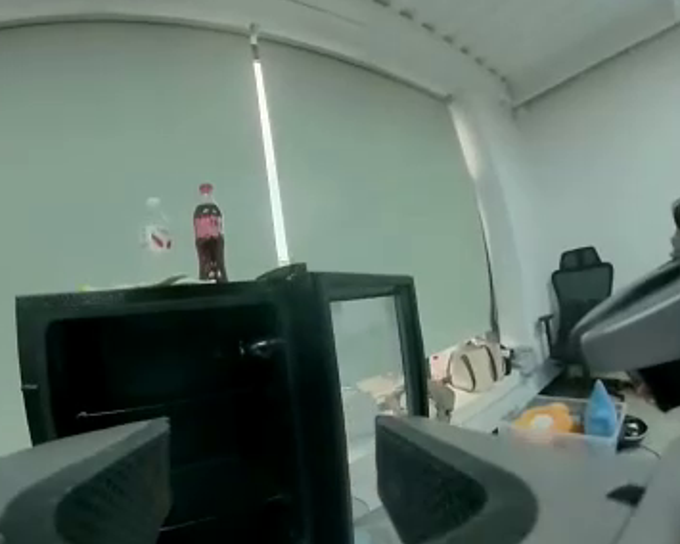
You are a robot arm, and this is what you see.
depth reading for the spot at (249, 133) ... 1.28 m.
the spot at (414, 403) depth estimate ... 0.66 m.
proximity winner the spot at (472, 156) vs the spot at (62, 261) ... The spot at (62, 261).
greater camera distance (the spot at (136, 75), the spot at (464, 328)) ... The spot at (464, 328).
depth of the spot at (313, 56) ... 1.62 m.
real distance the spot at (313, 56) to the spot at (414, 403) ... 1.98 m.
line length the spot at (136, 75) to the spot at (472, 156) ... 2.47 m.
